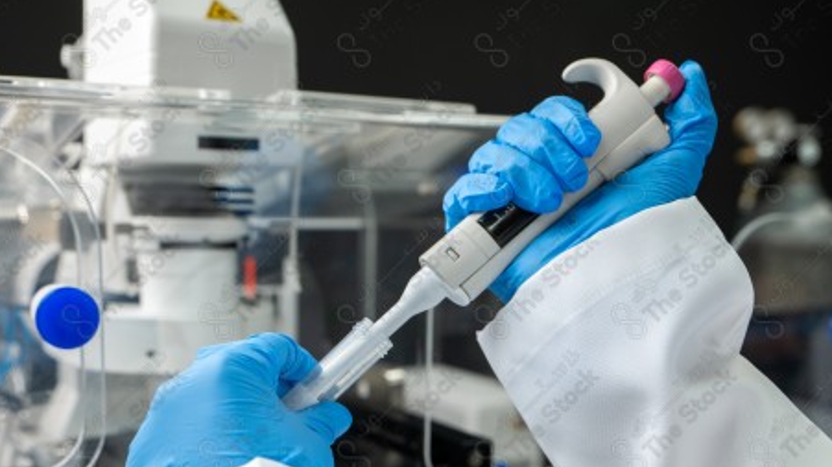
Prompt: Can u tell how long the micropipette at pixel (506, 226) is
(A) 572 millimeters
(B) 266 millimeters
(C) 390 millimeters
Response: B

